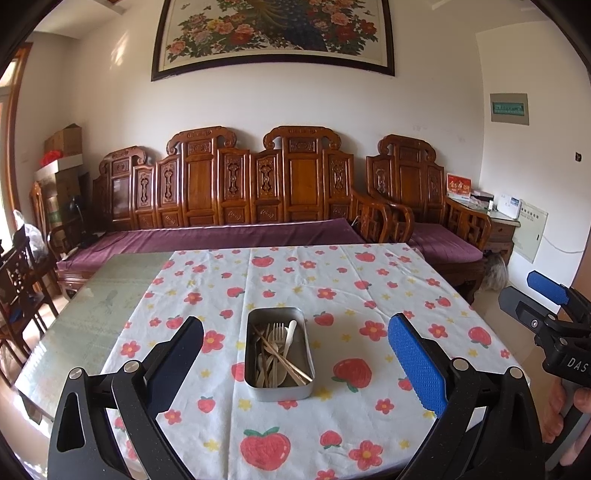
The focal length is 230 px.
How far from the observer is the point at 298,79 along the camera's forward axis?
1.312 meters

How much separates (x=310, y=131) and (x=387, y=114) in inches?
24.27

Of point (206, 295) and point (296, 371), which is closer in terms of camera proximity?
point (296, 371)

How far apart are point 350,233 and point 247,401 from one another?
1.121 metres

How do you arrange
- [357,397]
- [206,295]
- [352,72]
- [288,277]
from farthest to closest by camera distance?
[352,72], [288,277], [206,295], [357,397]

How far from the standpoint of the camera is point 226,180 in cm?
146.0

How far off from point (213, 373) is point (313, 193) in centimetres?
130.3

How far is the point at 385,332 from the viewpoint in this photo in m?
0.490

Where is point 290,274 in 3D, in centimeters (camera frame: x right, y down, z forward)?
(-1.7, 11.0, 73.3)

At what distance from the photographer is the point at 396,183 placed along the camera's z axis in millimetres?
1536

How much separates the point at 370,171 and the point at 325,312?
125.3 centimetres

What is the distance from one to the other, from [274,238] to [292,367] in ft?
3.036

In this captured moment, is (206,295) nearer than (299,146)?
Yes

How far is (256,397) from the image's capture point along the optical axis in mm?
330

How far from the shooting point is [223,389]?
13.82 inches

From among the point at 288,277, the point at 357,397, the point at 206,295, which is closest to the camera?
the point at 357,397

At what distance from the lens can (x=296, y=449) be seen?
0.816ft

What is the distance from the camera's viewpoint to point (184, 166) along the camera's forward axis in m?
1.416

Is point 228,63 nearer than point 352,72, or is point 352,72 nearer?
point 228,63

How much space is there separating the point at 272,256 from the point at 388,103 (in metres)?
1.451

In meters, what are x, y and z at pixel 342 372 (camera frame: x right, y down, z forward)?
(0.093, 0.261, 0.395)

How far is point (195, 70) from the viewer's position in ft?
3.954

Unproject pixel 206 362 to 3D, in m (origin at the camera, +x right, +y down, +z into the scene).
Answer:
(-0.188, 0.254, 0.407)
